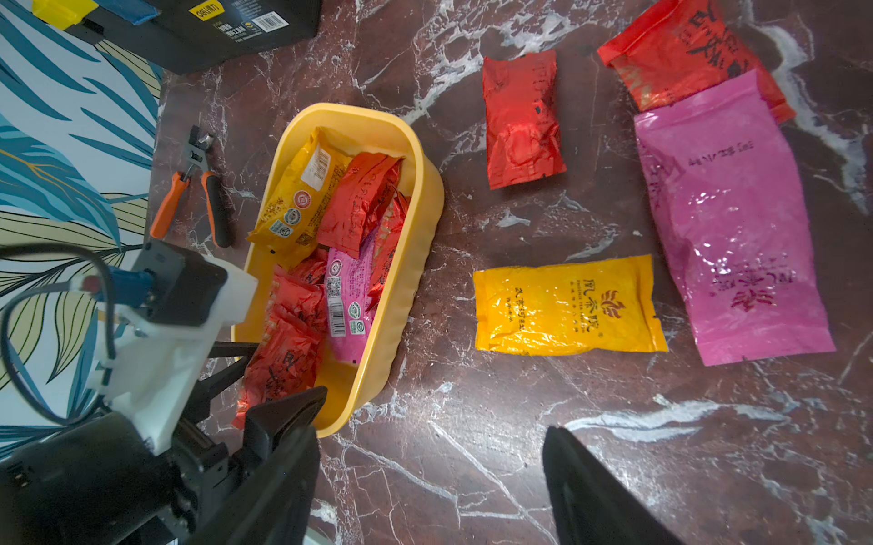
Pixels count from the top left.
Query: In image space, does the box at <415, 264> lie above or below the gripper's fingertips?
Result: In the shot, the box at <415, 264> is above the gripper's fingertips.
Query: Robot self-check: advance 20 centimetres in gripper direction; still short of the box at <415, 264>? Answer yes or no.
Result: no
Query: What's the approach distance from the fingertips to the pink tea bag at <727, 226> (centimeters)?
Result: Estimated 8.9 centimetres.
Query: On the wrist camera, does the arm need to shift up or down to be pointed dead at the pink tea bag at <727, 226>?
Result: Needs to go up.
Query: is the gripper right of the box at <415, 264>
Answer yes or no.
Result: yes
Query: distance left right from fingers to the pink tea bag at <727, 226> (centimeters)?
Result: Should be 15.3 centimetres right.
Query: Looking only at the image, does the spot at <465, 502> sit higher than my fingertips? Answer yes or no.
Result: No.
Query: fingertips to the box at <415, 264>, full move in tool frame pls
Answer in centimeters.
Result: It's 1.2 centimetres left, 2.1 centimetres down and 16.3 centimetres forward in the gripper's frame.
